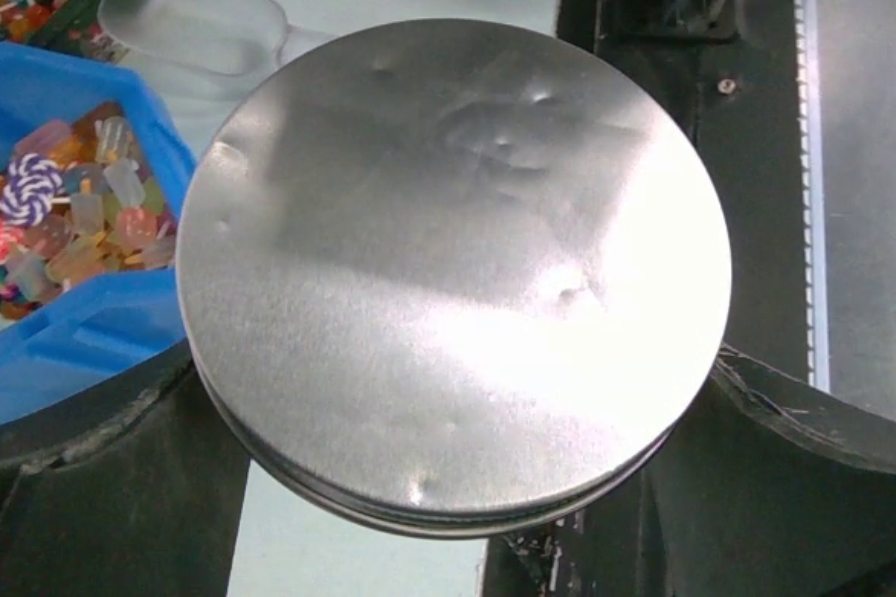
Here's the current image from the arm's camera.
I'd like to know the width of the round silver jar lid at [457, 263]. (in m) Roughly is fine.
0.08 m.
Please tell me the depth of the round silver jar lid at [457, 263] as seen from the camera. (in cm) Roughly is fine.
9 cm.
